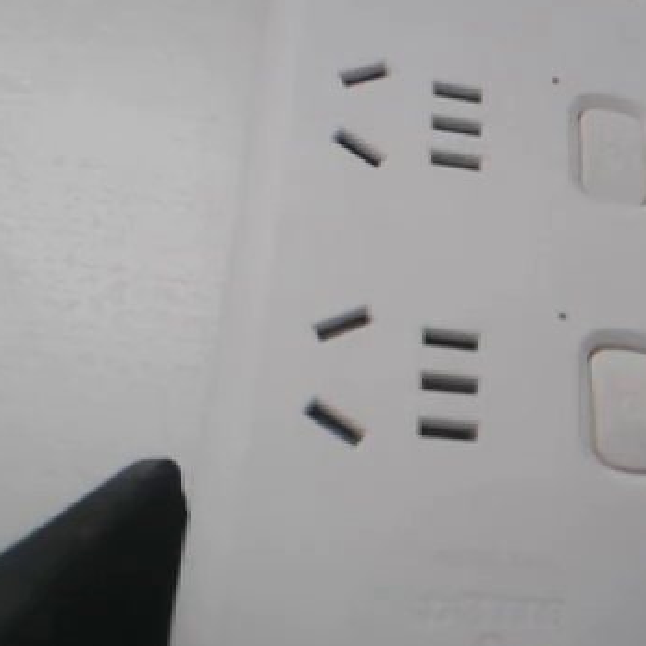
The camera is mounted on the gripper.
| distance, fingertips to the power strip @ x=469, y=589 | 24 mm |
